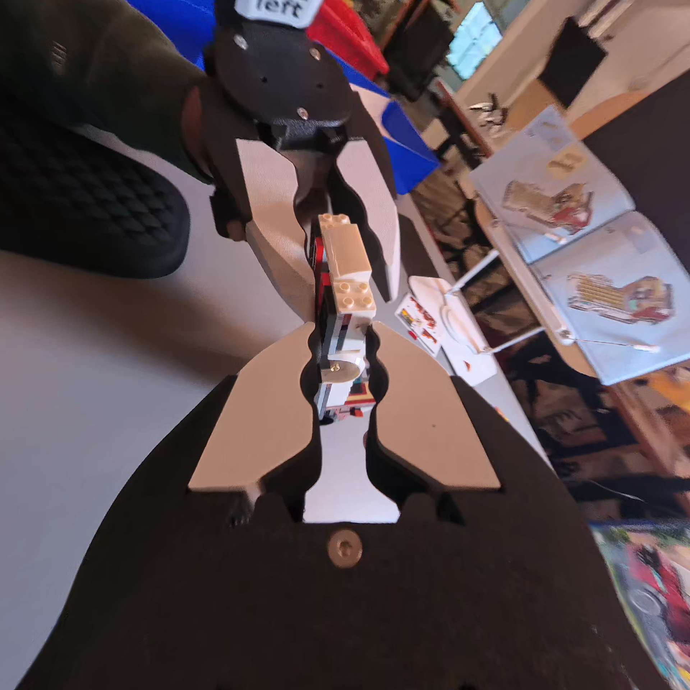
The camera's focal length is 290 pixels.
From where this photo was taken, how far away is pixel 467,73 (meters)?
4.276 meters
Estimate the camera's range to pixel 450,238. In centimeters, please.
331.3 centimeters
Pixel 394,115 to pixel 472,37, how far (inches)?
210.4 inches
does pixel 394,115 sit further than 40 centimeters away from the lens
Yep
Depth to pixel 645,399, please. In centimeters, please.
148.3 centimeters
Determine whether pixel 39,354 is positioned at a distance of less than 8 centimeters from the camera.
Nope
